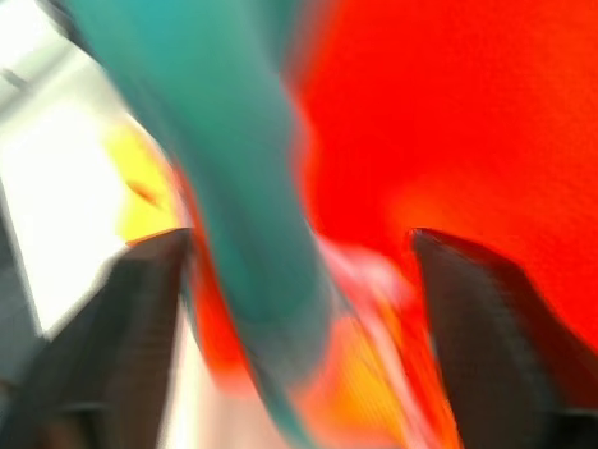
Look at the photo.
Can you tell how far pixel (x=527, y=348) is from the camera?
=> 6.5 cm
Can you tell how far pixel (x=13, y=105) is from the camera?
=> 47.8 cm
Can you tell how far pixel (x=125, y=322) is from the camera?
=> 6.8 cm
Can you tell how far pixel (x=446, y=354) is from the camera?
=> 8.6 cm
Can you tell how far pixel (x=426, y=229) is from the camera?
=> 10.1 cm
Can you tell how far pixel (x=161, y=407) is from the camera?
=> 8.2 cm
